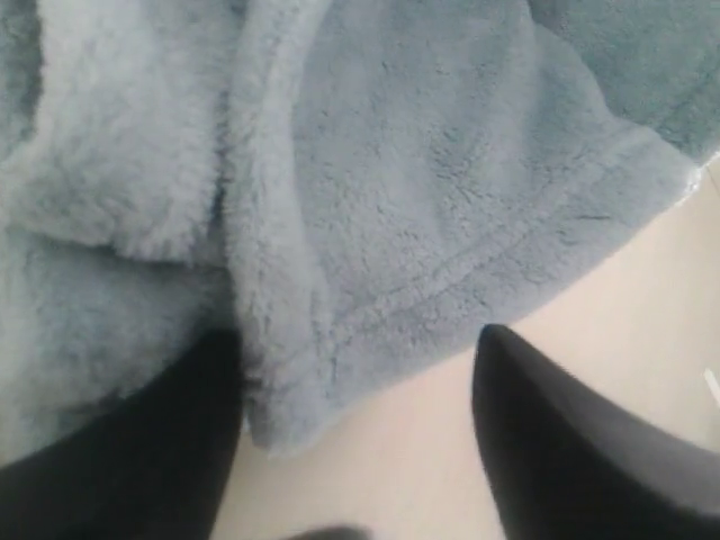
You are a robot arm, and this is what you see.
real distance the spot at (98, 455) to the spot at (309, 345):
5 centimetres
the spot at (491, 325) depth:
12 centimetres
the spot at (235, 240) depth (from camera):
10 centimetres
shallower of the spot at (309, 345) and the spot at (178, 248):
The spot at (178, 248)
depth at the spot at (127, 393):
10 centimetres
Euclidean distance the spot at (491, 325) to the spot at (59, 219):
8 centimetres
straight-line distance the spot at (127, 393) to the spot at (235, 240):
3 centimetres
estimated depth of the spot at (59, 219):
8 centimetres
